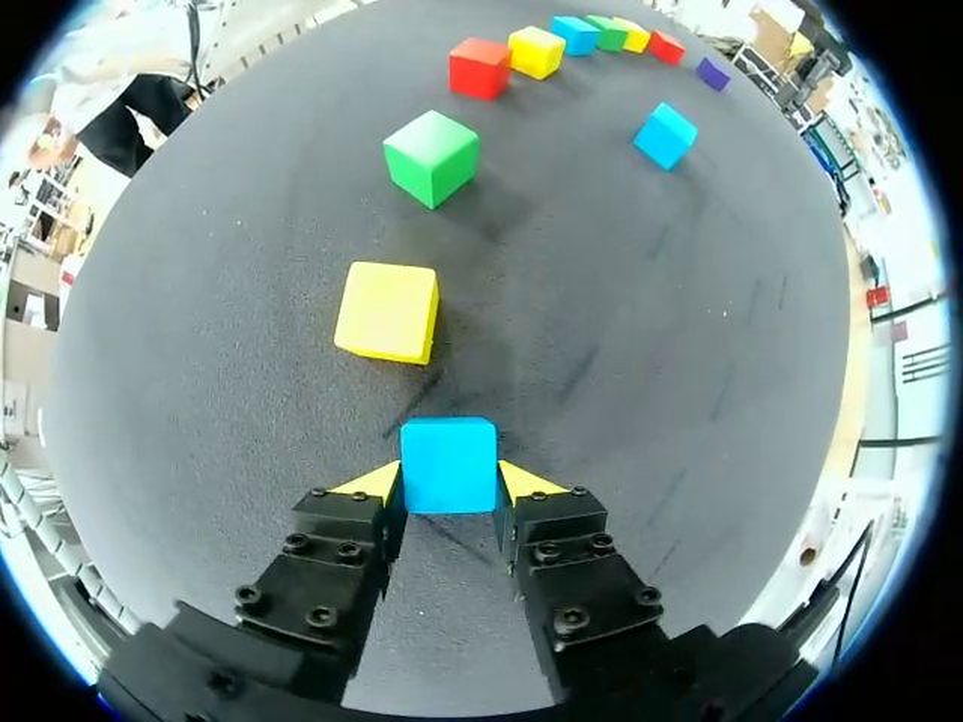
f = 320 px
**width of the light blue cube at (449, 453)?
[a] 96 millimetres
[b] 64 millimetres
[c] 43 millimetres
[d] 29 millimetres**
d

**What is the distance between the camera and the yellow cube at (388, 312)?
[a] 50 millimetres
[b] 98 millimetres
[c] 368 millimetres
[d] 190 millimetres**
b

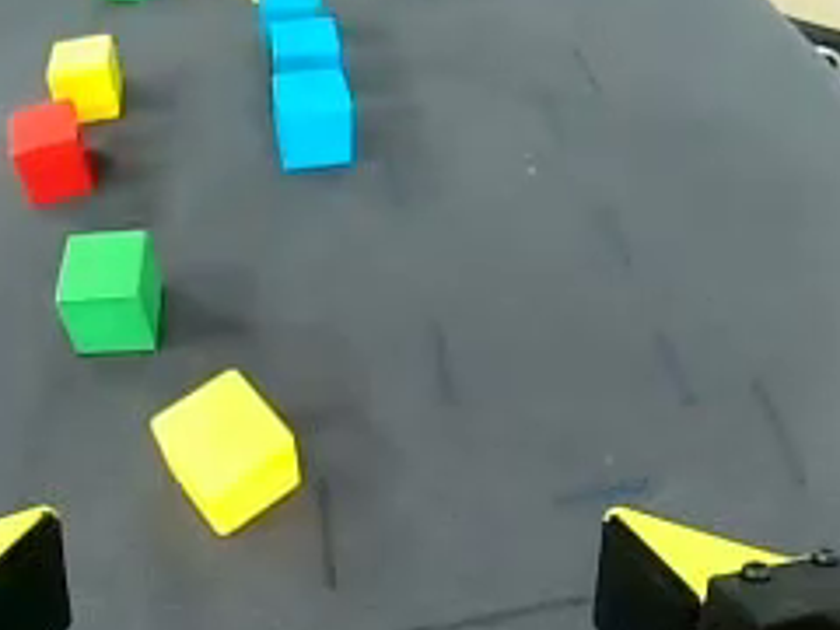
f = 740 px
**width of the lone yellow cube at (225, 453)?
[a] 8 millimetres
[b] 33 millimetres
[c] 4 millimetres
[d] 16 millimetres**
b

**What is the distance between the camera and the lone yellow cube at (225, 453)?
[a] 739 millimetres
[b] 191 millimetres
[c] 97 millimetres
[d] 376 millimetres**
b

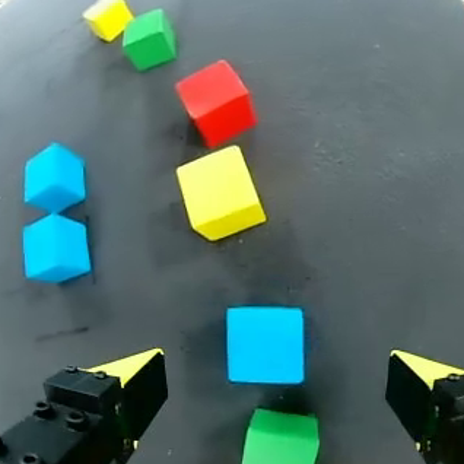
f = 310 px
**width of the blue cube at (267, 345)?
[a] 31 millimetres
[b] 139 millimetres
[c] 66 millimetres**
a

**What is the distance between the camera and the blue cube at (267, 345)?
[a] 266 millimetres
[b] 176 millimetres
[c] 117 millimetres**
c

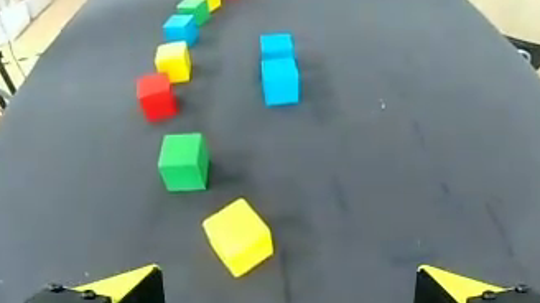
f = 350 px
**width of the end yellow cube?
[a] 33 millimetres
[b] 63 millimetres**
a

**What is the distance between the camera and the end yellow cube?
[a] 190 millimetres
[b] 808 millimetres
[c] 392 millimetres
[d] 92 millimetres**
a

